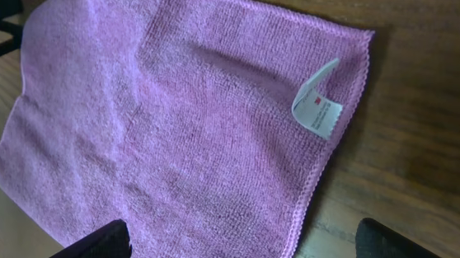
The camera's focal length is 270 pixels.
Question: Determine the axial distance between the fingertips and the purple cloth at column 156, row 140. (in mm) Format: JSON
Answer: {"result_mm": 95}

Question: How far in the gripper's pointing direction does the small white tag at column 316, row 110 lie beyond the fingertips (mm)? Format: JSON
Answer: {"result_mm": 49}

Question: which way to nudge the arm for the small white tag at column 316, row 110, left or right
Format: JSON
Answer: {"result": "right"}

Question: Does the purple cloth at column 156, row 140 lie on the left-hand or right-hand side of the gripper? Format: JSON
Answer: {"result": "left"}

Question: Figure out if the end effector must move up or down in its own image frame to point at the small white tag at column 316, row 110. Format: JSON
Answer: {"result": "up"}

